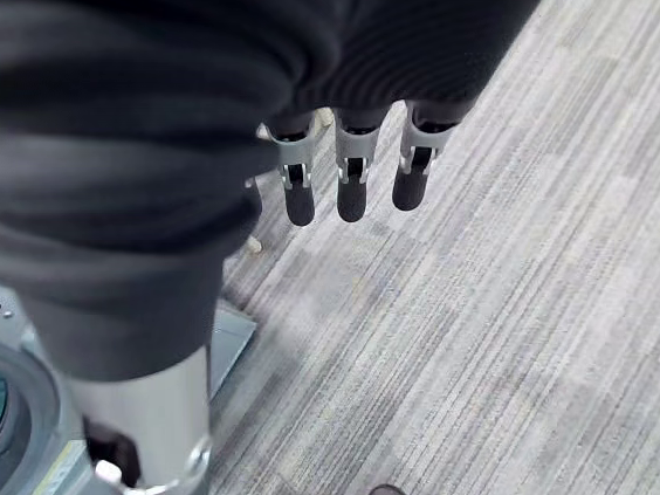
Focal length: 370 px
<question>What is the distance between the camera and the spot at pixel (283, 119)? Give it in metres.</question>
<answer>I'd say 0.123 metres.</answer>
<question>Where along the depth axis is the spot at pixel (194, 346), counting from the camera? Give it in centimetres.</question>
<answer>Somewhere near 6.4 centimetres.</answer>
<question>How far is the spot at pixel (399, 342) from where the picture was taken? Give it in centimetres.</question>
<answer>59.5 centimetres.</answer>
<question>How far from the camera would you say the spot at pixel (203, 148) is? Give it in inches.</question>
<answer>About 2.1 inches from the camera.</answer>
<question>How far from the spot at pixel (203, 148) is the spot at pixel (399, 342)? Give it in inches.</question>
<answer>I'd say 22.9 inches.</answer>
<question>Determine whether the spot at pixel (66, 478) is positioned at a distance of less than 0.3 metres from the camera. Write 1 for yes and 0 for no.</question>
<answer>0</answer>
